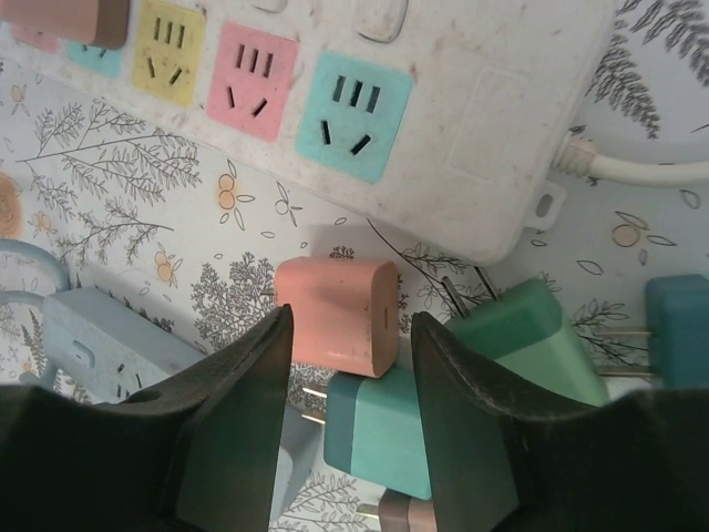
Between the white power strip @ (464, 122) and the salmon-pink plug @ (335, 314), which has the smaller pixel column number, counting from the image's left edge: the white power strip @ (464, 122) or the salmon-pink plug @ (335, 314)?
The salmon-pink plug
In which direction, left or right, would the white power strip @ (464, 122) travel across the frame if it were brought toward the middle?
Left
